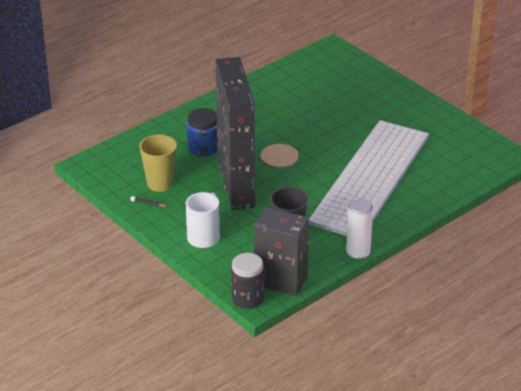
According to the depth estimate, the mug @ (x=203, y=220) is 10.7 ft from the camera.
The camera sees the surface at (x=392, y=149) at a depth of 11.8 ft.
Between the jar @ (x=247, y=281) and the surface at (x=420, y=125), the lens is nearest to the jar @ (x=247, y=281).
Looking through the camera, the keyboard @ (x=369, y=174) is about 11.5 ft away.
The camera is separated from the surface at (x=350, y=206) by 10.6 ft.
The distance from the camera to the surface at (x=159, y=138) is 11.4 ft.
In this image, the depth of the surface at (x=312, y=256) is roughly 10.8 ft.
